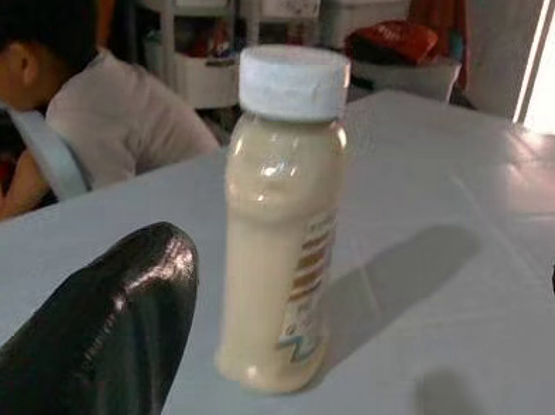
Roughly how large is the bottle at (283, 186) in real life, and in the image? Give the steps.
Physical size: about 13.9 cm
Edge pixels: (262, 390), (298, 46)
Size in pixels = sqrt((298 - 262)^2 + (390 - 46)^2) = 346 px
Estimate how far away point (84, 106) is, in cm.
79.8
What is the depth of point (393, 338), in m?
0.288
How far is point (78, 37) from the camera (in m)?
0.792
